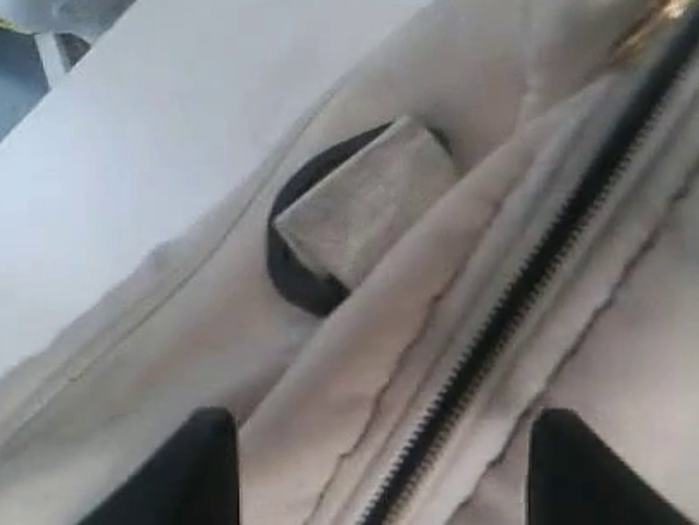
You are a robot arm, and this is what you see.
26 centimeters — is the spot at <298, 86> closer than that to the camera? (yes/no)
No
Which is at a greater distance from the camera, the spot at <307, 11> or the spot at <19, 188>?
The spot at <19, 188>
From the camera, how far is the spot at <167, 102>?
Around 50.3 centimeters
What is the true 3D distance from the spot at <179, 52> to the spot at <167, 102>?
Around 3.2 centimeters
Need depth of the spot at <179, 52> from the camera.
Around 50.9 centimeters
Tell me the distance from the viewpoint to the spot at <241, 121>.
Around 45.5 centimeters
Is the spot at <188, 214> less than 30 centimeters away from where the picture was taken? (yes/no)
No
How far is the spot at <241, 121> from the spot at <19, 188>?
Around 21.0 centimeters
